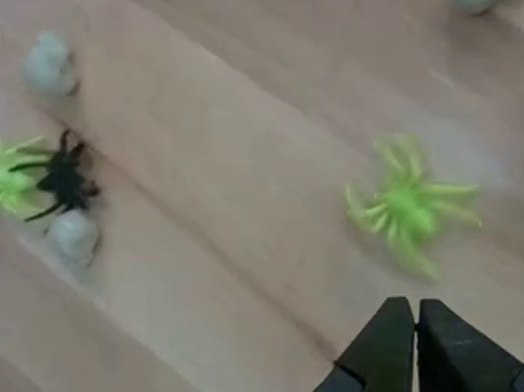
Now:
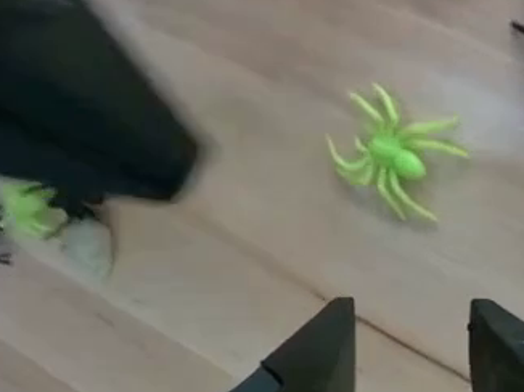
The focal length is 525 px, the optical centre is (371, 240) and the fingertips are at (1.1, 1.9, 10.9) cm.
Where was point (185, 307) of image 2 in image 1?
[165, 317]
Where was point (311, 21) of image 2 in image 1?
[350, 66]
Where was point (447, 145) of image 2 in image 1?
[462, 210]
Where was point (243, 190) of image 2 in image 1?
[247, 214]
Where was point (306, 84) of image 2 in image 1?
[334, 125]
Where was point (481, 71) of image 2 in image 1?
[506, 146]
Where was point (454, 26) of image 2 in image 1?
[488, 99]
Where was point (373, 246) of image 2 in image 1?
[370, 292]
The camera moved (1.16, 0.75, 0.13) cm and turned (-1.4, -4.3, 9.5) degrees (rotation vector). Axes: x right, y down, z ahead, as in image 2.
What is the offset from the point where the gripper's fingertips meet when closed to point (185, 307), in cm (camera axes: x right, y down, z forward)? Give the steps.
Match in image 1: (165, 317)
Lens distortion: small
Corrected for the turn = (165, 317) rotated by (1.4, 4.3, -9.5) degrees = (224, 331)
Parallax in x = 224 - 185 = 39 px
Pixels from centre = 224 - 371 = -147 px
Depth = (focal length * move right - pixels from centre * move ahead) / parallax = (525 * 1.16 - (-147) * 0.13) / 39 = (609 - (-19.11)) / 39 = 628.11 / 39 = 16.1 cm
Right of the camera = (x - centre x) * depth / focal length = (185 - 371) * 16.1 / 525 = -5.7 cm
Down from the camera = (y - centre y) * depth / focal length = (307 - 240) * 16.1 / 525 = 2.1 cm
Offset = (right, down, depth) - fingertips = (-5.7, 2.1, 16.1) - (1.1, 1.9, 10.9) = (-6.8, 0.2, 5.2) cm
Between the fingers? no
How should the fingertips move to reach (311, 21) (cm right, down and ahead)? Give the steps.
Match in image 1: (350, 66)
Lens distortion: small
Corrected for the turn = (350, 66) rotated by (1.4, 4.3, -9.5) degrees = (360, 55)
Parallax in x = 360 - 311 = 49 px
Pixels from centre = 360 - 371 = -11 px
Depth = (focal length * move right - pixels from centre * move ahead) / parallax = (525 * 1.16 - (-11) * 0.13) / 49 = (609 - (-1.43)) / 49 = 610.43 / 49 = 12.5 cm
Right of the camera = (x - centre x) * depth / focal length = (311 - 371) * 12.5 / 525 = -1.4 cm
Down from the camera = (y - centre y) * depth / focal length = (21 - 240) * 12.5 / 525 = -5.2 cm
Offset = (right, down, depth) - fingertips = (-1.4, -5.2, 12.5) - (1.1, 1.9, 10.9) = (-2.5, -7.1, 1.6) cm
Between the fingers? no
